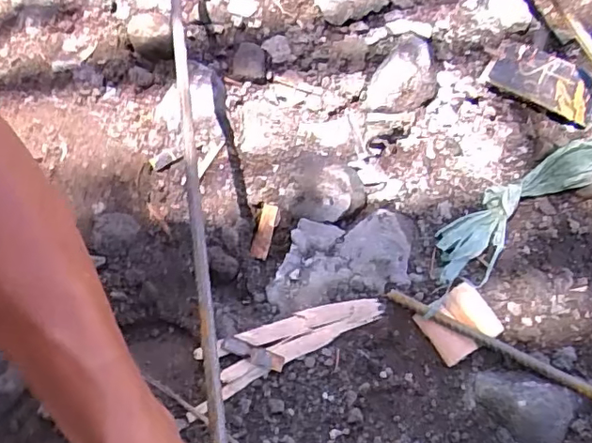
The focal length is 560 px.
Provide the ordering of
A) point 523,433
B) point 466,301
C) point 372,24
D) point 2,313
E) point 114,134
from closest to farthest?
point 2,313
point 523,433
point 466,301
point 114,134
point 372,24

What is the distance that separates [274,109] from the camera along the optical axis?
1.985ft

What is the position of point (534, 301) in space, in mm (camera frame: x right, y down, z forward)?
(227, 77, 538)

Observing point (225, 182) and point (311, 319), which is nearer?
point (311, 319)

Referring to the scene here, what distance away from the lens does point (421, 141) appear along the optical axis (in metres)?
0.605

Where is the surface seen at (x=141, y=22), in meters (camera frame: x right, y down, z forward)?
(-0.172, -0.222, 0.627)

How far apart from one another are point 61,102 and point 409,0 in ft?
1.350

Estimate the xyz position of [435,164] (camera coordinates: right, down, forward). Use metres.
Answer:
(0.148, -0.060, 0.599)

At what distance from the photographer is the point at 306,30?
652 mm

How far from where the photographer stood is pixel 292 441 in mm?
465

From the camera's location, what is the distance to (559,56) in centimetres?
62.8

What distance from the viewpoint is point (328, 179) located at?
55.2 centimetres

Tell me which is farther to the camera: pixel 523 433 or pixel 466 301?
pixel 466 301

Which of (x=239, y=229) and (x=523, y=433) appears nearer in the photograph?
(x=523, y=433)

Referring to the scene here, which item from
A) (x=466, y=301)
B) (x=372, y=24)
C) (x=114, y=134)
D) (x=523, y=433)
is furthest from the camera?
(x=372, y=24)

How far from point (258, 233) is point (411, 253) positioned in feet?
0.489

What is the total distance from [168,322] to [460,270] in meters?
0.280

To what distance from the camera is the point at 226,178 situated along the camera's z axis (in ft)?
1.857

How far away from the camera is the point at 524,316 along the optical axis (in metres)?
0.532

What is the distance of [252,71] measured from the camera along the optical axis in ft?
2.016

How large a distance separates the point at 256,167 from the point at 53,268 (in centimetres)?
33.1

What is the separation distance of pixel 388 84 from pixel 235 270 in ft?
0.856

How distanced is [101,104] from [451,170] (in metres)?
0.373
